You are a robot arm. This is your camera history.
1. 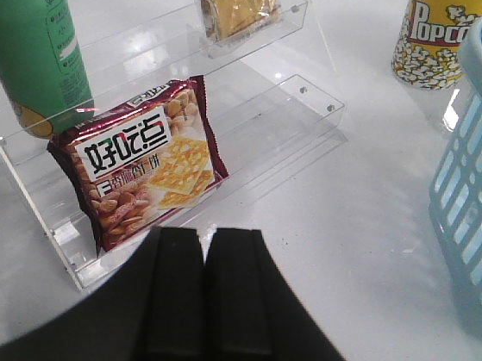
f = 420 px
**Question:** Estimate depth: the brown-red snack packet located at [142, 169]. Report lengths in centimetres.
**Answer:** About 36.4cm.

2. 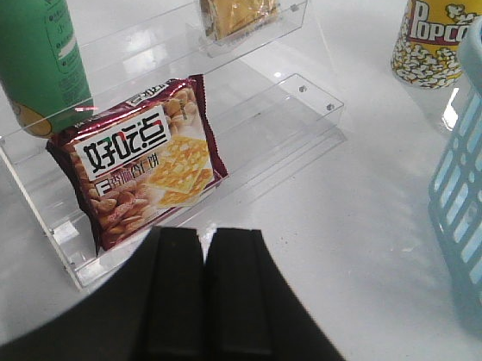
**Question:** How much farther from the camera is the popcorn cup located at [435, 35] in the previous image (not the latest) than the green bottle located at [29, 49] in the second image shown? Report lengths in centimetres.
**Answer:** 19.9cm.

